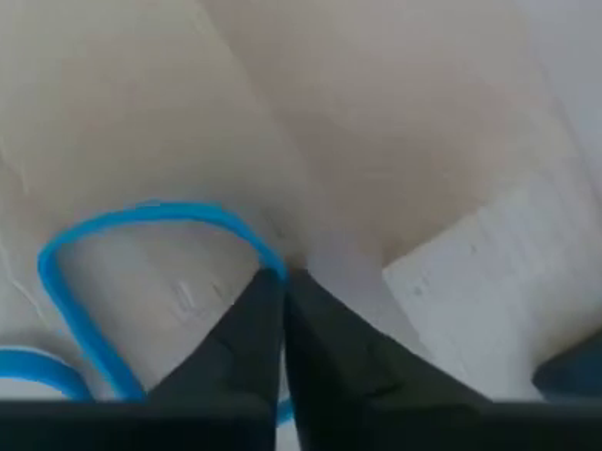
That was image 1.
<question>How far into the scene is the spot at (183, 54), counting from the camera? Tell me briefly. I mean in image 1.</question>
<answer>Approximately 79 millimeters.</answer>
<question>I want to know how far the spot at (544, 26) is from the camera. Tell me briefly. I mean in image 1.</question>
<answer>The depth is 88 millimeters.</answer>
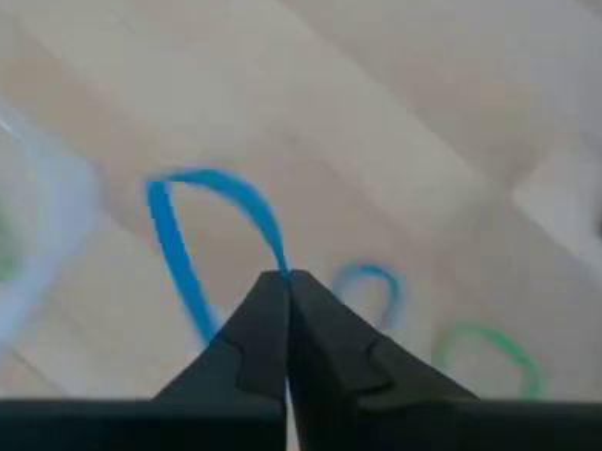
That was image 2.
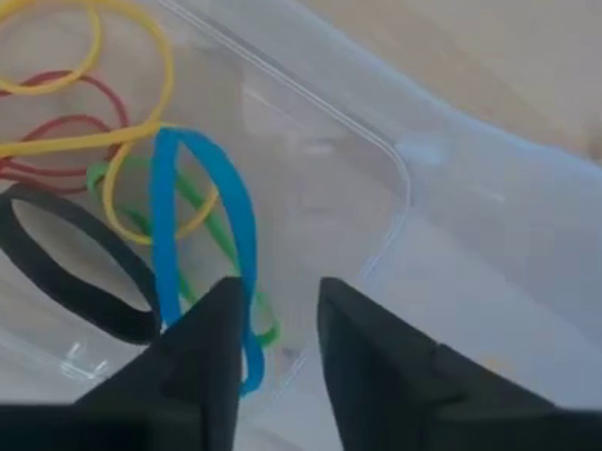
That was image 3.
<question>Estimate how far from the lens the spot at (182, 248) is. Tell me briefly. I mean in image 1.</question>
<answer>Looks like 93 millimeters.</answer>
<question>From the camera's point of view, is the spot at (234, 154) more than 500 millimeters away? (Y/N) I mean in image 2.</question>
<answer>N</answer>
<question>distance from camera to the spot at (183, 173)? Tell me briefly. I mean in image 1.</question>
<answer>About 87 millimeters.</answer>
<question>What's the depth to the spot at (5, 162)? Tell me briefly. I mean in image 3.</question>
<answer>133 millimeters from the camera.</answer>
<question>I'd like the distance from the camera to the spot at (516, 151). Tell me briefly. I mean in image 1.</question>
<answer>97 millimeters or so.</answer>
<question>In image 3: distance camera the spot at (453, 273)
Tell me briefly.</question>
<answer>The spot at (453, 273) sits about 179 millimeters away.</answer>
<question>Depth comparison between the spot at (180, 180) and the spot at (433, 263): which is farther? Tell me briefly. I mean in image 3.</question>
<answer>That would be the spot at (433, 263).</answer>
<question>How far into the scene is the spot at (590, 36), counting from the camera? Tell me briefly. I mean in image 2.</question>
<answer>260 millimeters, roughly.</answer>
